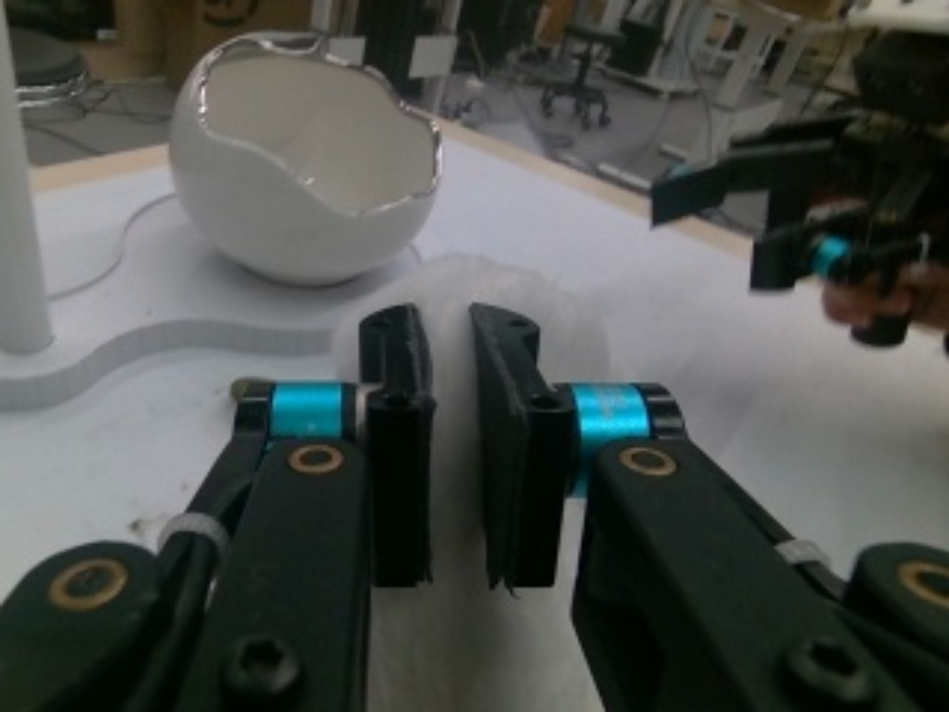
From the camera's viewpoint, the farther of the white egg-shaped bowl and the plush is the white egg-shaped bowl.
The physical width of the white egg-shaped bowl comes out to 125 millimeters.
The distance of the plush at (475, 648) from the white egg-shaped bowl at (303, 149) is about 324 millimeters.
